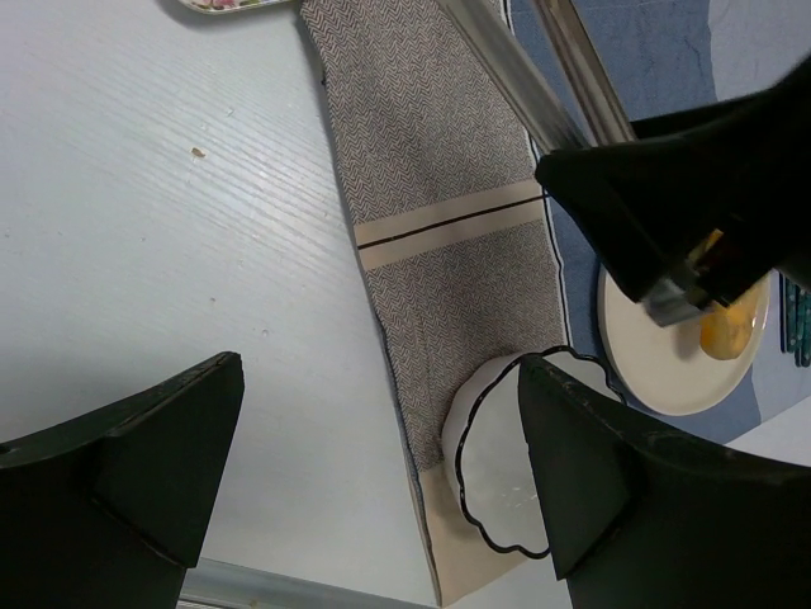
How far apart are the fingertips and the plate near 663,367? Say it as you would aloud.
Thirty-five centimetres

